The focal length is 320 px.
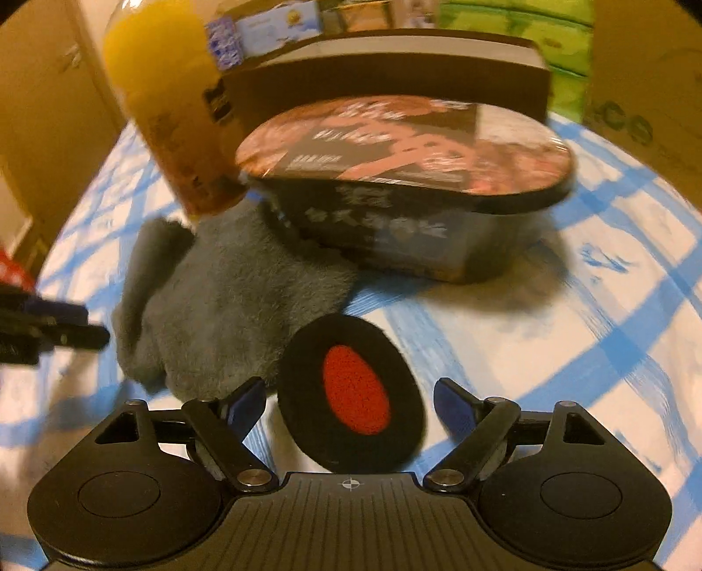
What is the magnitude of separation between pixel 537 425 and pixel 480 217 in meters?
0.098

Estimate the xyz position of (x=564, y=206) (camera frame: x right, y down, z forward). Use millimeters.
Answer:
(185, -84, 231)

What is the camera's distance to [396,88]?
219 millimetres

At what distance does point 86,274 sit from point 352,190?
327mm

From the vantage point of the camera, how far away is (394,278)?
20.9 cm

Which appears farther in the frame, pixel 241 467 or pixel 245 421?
pixel 245 421

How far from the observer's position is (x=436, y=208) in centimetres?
14.3

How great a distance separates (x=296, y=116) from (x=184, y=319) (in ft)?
0.512

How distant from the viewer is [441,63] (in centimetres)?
19.0

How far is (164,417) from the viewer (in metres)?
0.080

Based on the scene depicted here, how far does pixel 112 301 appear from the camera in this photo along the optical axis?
24.4 centimetres

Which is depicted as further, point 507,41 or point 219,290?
point 507,41

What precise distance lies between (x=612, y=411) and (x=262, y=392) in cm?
17.8

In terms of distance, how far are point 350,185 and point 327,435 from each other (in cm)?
11.3

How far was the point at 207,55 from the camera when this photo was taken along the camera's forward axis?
7.36 inches

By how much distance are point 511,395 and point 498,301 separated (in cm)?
6.0

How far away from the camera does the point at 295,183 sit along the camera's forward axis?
0.156 meters

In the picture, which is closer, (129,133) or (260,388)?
(260,388)

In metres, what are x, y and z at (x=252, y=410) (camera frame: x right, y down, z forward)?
(-0.036, 0.039, 0.113)

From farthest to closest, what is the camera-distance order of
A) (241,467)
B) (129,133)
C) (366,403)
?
1. (129,133)
2. (366,403)
3. (241,467)

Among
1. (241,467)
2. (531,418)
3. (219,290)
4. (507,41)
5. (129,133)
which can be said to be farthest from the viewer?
(129,133)

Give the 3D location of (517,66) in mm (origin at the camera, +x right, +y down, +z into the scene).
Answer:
(120, -170, 167)

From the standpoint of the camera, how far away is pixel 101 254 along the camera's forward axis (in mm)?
299
